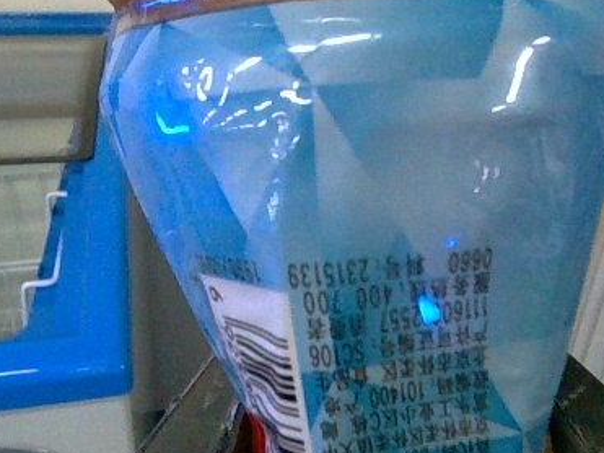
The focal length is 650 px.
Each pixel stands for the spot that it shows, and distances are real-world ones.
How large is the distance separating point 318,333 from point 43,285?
41.3 cm

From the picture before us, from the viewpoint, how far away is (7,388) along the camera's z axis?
0.367 meters

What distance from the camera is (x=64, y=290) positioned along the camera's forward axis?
0.432 m

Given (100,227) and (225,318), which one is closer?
(225,318)

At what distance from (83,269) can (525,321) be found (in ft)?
1.375

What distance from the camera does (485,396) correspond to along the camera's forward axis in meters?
0.066

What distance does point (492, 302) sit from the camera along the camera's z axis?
0.063 metres

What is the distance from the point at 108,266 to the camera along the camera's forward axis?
44.9 centimetres

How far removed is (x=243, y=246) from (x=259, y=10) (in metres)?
0.022

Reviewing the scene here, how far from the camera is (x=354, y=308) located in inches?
2.42

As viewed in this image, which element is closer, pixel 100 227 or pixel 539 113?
pixel 539 113

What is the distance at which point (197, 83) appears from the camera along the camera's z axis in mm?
60

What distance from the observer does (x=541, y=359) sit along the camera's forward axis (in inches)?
2.65

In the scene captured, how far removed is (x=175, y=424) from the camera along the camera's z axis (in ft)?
0.244

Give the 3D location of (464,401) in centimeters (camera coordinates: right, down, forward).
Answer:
(1.6, 1.7, 6.5)

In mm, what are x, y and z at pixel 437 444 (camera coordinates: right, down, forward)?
(14, 22, 66)

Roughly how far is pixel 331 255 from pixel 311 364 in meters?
0.011

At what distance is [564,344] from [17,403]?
0.363 meters

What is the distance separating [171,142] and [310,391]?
1.07 inches

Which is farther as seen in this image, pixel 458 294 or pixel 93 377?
pixel 93 377

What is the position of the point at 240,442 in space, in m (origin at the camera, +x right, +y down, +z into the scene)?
(-0.007, 0.024, 0.075)
